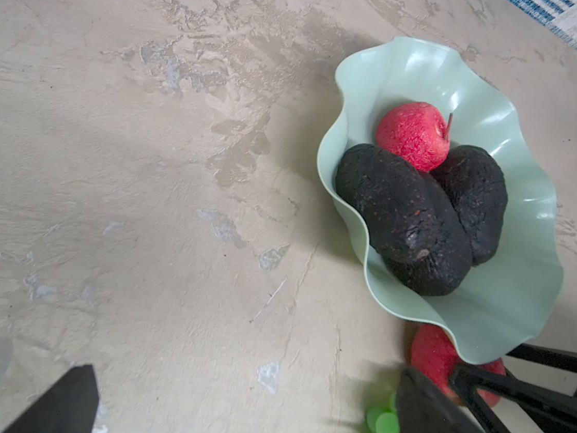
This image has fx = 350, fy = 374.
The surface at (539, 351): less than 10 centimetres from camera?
no
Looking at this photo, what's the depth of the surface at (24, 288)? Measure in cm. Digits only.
17.2
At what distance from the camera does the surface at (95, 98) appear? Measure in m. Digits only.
0.211
